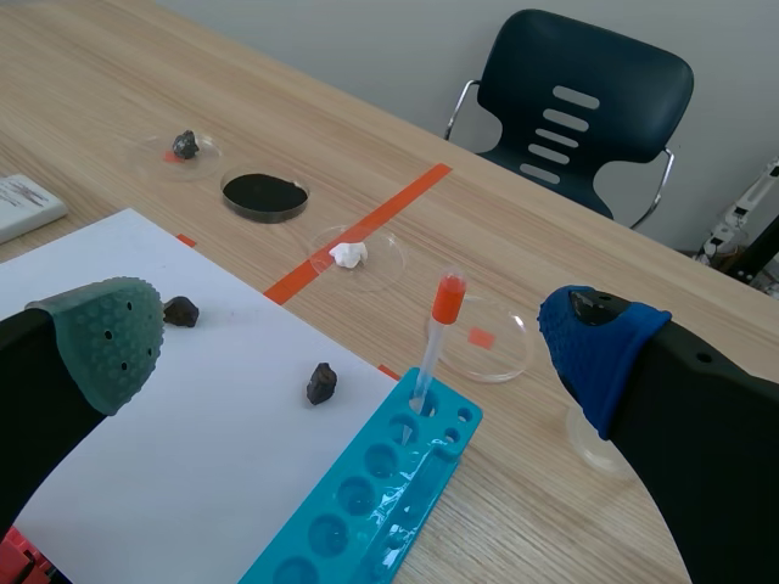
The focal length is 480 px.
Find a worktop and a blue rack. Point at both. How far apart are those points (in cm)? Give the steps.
Worktop: pixel (184, 85), depth ≈ 61.9 cm
Blue rack: pixel (366, 512), depth ≈ 22.3 cm
Gap in the image plane ≈ 45.8 cm
Depth gap = 61.9 − 22.3 = 39.6 cm
Distance = √(gap in the image plane² + depth gap²) = √(45.8² + 39.6²) = 60.5 cm
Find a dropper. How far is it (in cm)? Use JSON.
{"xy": [429, 353], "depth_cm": 24.7}
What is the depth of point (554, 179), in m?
1.250
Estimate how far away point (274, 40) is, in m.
1.260
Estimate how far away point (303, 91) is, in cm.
67.7
